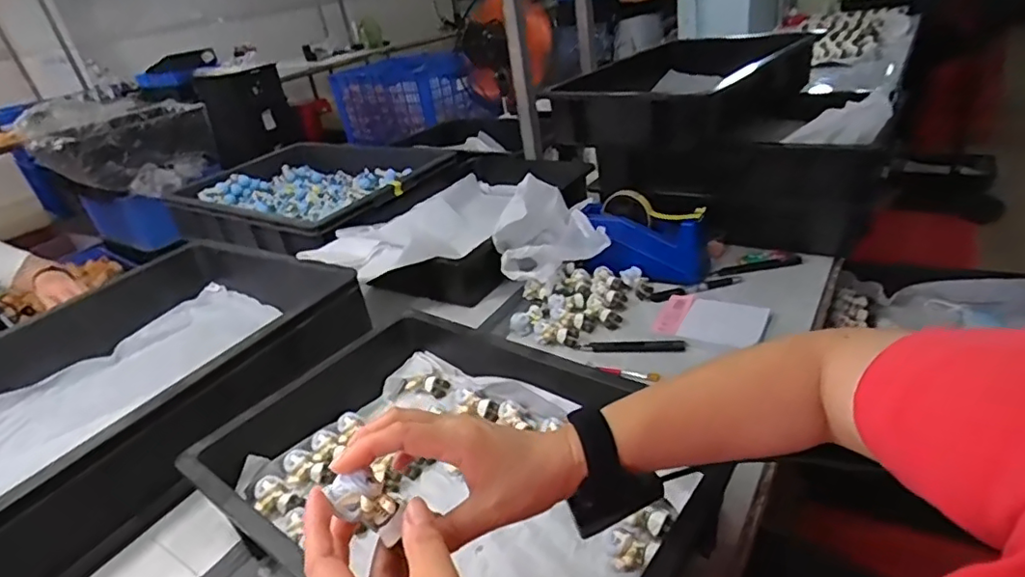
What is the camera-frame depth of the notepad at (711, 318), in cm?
74.8
